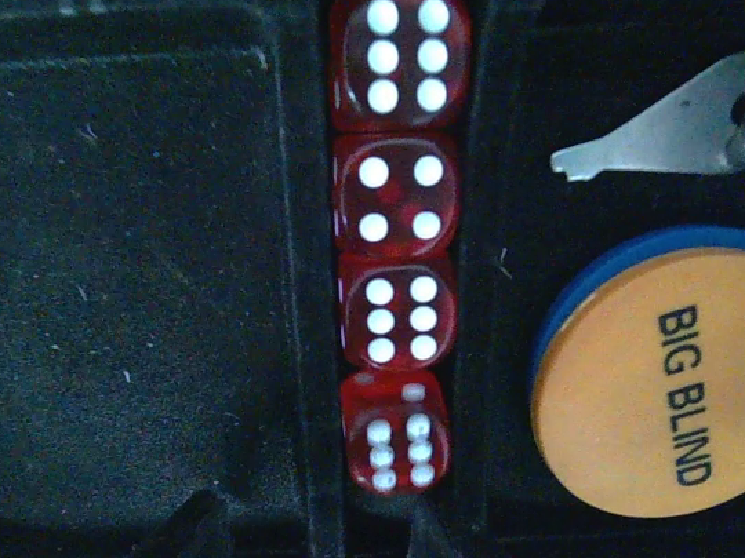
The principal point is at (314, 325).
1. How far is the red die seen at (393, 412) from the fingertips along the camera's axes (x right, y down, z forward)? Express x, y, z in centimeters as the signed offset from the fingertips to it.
(1.1, -2.1, -1.6)
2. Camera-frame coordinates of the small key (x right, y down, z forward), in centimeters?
(5.6, -2.9, 8.0)
